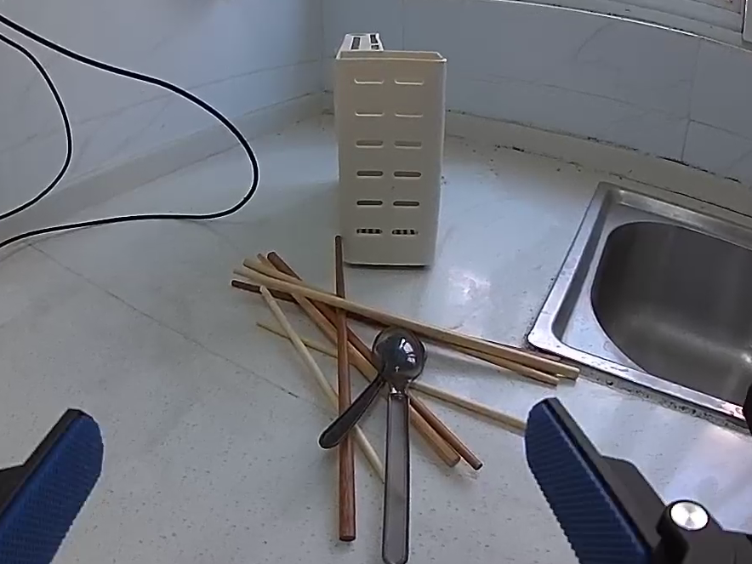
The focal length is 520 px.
Question: For my lab report, what is the width of the cream slotted utensil holder? Answer in metres. A rough figure will do.
Answer: Roughly 0.08 m

Question: Could you estimate how far the cream slotted utensil holder is from the camera? Answer in metres. A rough figure will do.
Answer: Roughly 0.37 m

Question: How far does the steel sink lie from the point of view of this shot? Answer in metres. A rough figure will do.
Answer: Roughly 0.52 m

